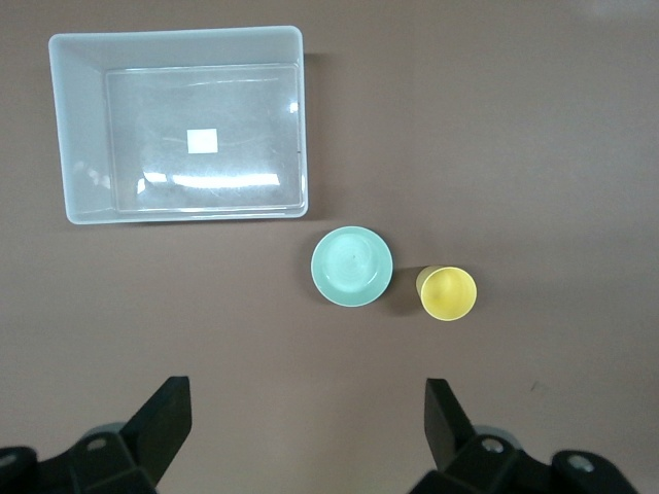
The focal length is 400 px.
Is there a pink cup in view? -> No
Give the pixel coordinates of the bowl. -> (351, 267)
